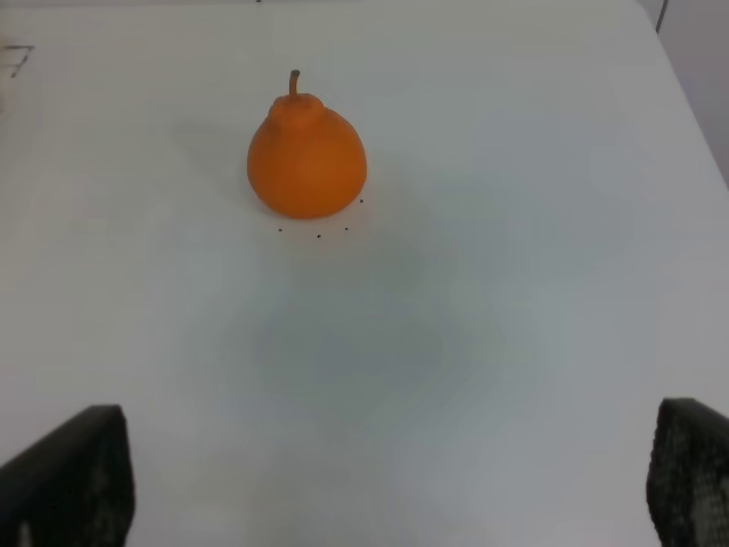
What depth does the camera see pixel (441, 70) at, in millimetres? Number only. 619
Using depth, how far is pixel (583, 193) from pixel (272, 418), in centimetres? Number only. 28.3
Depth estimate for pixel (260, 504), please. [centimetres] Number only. 37.1
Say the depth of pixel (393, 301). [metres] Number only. 0.454
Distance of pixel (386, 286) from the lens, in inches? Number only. 18.2
